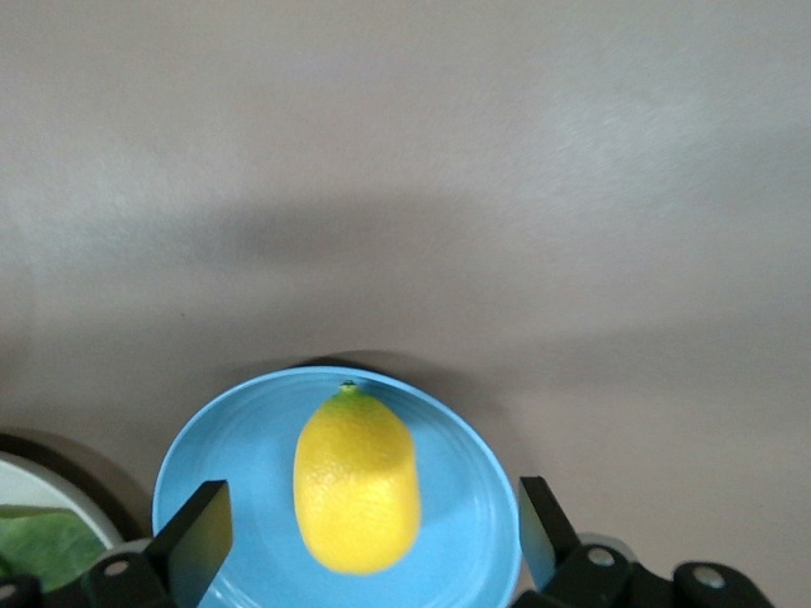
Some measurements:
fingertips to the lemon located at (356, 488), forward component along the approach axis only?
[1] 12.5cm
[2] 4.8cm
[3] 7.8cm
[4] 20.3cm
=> [2] 4.8cm
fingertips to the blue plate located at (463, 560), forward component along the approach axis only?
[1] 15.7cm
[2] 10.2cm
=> [2] 10.2cm
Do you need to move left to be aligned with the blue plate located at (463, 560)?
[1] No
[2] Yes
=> [1] No
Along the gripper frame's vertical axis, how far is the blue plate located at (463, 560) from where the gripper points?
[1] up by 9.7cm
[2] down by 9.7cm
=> [2] down by 9.7cm
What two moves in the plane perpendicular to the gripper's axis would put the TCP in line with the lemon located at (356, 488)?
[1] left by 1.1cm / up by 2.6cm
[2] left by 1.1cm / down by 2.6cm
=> [2] left by 1.1cm / down by 2.6cm
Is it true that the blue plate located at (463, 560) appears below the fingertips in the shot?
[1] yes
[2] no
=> [1] yes
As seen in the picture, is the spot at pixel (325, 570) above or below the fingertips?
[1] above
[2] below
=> [2] below
